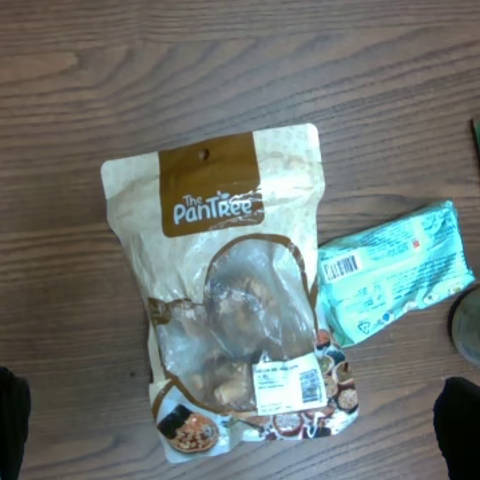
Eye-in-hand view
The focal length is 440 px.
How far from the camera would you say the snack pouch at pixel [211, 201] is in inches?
11.4 inches.
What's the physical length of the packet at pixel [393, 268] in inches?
4.1 inches.
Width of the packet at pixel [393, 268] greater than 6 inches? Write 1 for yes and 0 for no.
0
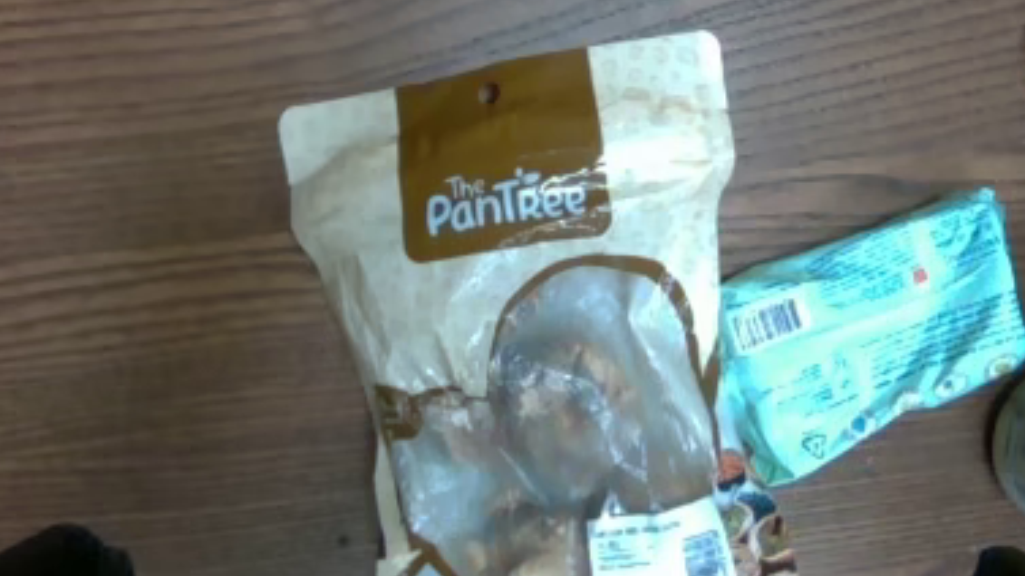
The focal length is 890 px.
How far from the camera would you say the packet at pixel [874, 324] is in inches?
12.6 inches.
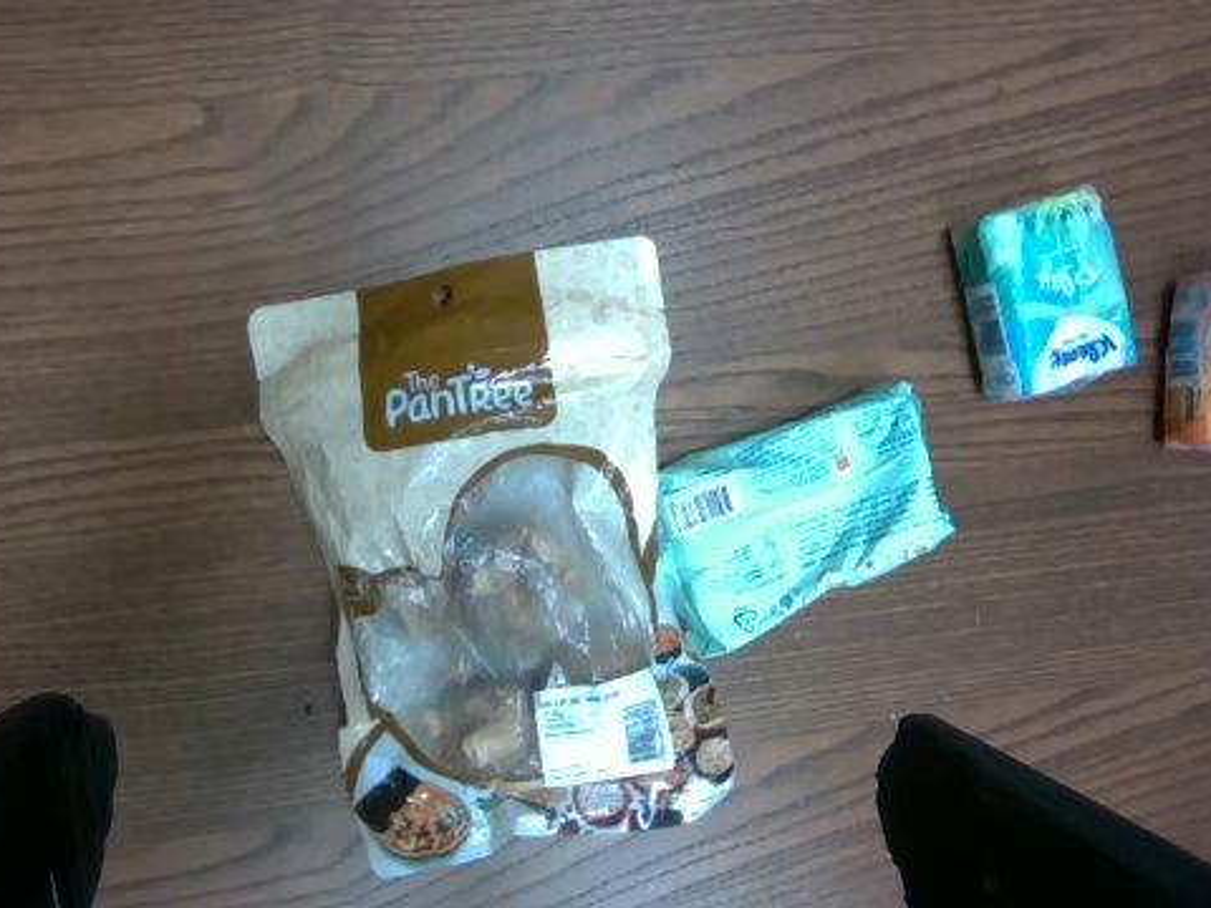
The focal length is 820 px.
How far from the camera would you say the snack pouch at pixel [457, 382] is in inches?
11.4 inches.
